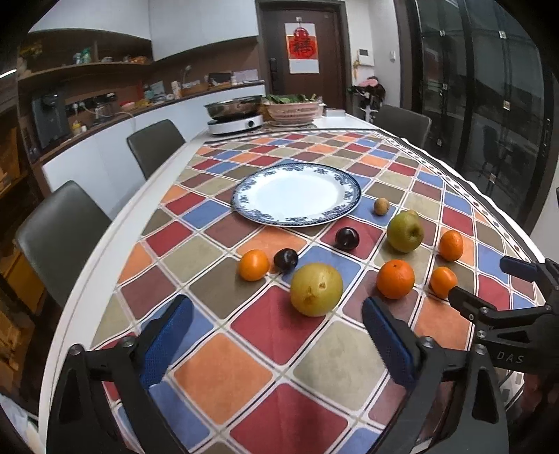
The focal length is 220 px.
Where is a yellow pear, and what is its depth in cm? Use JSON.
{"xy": [316, 289], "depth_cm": 16.6}
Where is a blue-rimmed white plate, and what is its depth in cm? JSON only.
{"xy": [245, 206], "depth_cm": 33.3}
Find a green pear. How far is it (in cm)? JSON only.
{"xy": [404, 231], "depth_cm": 21.8}
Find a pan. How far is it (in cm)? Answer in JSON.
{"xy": [234, 108], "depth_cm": 74.2}
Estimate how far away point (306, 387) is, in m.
0.142
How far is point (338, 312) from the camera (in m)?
0.194
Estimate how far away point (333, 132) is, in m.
0.710
